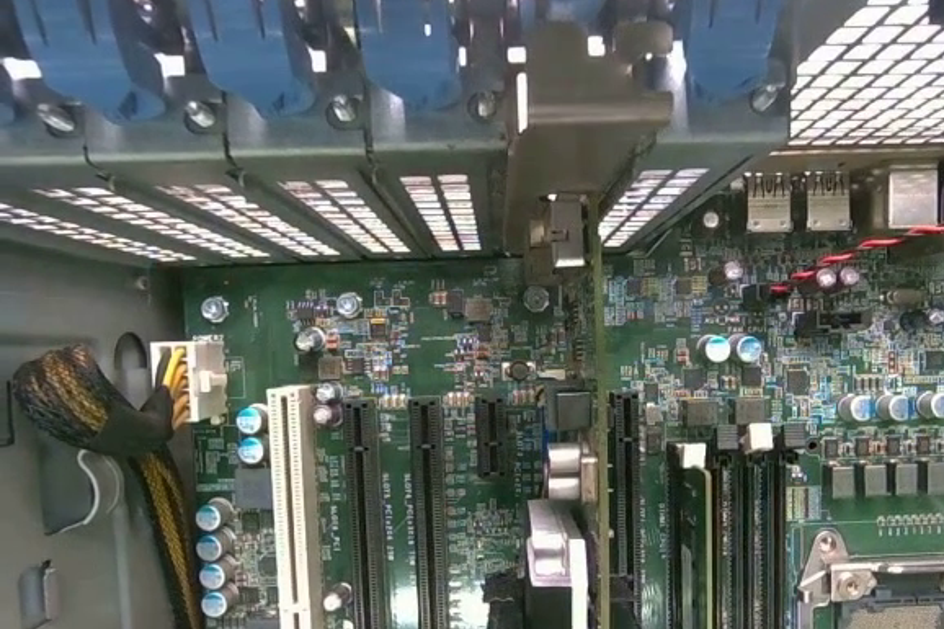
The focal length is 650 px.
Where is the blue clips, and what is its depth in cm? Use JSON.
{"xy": [407, 43], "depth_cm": 8.0}
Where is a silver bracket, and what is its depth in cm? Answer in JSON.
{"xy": [572, 108], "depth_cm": 8.7}
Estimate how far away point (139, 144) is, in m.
0.091
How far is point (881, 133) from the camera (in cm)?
15.8
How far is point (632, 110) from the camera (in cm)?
8.8
